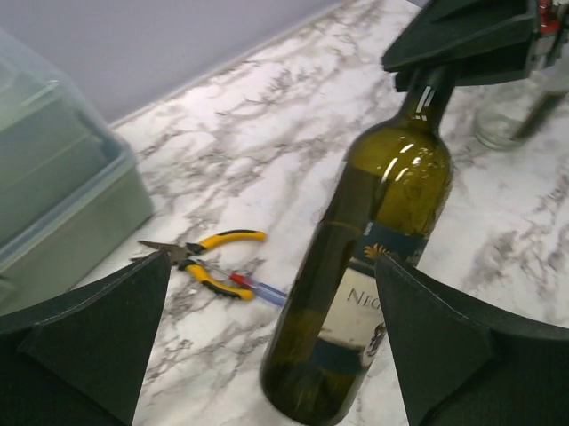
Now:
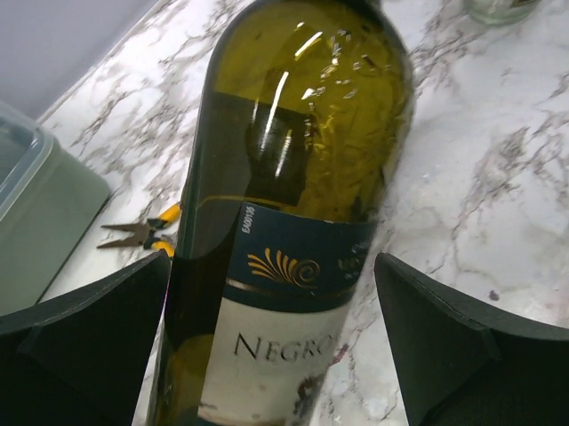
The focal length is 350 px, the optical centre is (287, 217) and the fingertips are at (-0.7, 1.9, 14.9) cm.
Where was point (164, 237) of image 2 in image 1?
[199, 261]
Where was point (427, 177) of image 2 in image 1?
[437, 255]
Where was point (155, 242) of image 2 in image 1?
[190, 265]
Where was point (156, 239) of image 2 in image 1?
[192, 262]
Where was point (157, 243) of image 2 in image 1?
[193, 266]
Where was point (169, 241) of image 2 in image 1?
[203, 266]
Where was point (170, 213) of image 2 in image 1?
[209, 241]
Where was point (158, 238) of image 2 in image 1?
[194, 261]
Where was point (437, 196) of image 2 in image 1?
[444, 271]
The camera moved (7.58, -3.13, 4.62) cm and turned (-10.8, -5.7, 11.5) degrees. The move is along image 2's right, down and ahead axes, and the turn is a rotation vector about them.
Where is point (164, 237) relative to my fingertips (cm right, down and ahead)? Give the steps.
Same point in image 1: (199, 261)
Lens distortion: small
Corrected for the turn = (199, 261) rotated by (10.8, 5.7, -11.5) degrees = (239, 208)
Disparity in x = 239 - 164 = 75 px
Pixels from centre = 239 - 287 = -48 px
Depth = (focal length × move right - pixels from centre × move ahead) / disparity = (350 × 7.58 - (-48) × 4.62) / 75 = (2653 - (-221.76)) / 75 = 2874.76 / 75 = 38.3 cm
Right of the camera = (x - centre x) × depth / focal length = (164 - 287) × 38.3 / 350 = -13.5 cm
Down from the camera = (y - centre y) × depth / focal length = (237 - 217) × 38.3 / 350 = 2.2 cm
From the fingertips = (right, down, depth) - fingertips = (-13.5, 2.2, 38.3) - (-0.7, 1.9, 14.9) = (-12.8, 0.3, 23.4) cm
If I closed now, would that point be between the fingertips? no
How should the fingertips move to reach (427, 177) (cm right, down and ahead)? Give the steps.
Same point in image 1: (437, 255)
Lens distortion: small
Corrected for the turn = (437, 255) rotated by (10.8, 5.7, -11.5) degrees = (479, 153)
Disparity in x = 479 - 427 = 52 px
Pixels from centre = 479 - 287 = 192 px
Depth = (focal length × move right - pixels from centre × move ahead) / disparity = (350 × 7.58 - 192 × 4.62) / 52 = (2653 - 887.04) / 52 = 1765.96 / 52 = 34.0 cm
Right of the camera = (x - centre x) × depth / focal length = (427 - 287) × 34.0 / 350 = 13.6 cm
Down from the camera = (y - centre y) × depth / focal length = (177 - 217) × 34.0 / 350 = -3.9 cm
From the fingertips = (right, down, depth) - fingertips = (13.6, -3.9, 34.0) - (-0.7, 1.9, 14.9) = (14.3, -5.8, 19.1) cm
If I closed now, would that point be between the fingertips? no
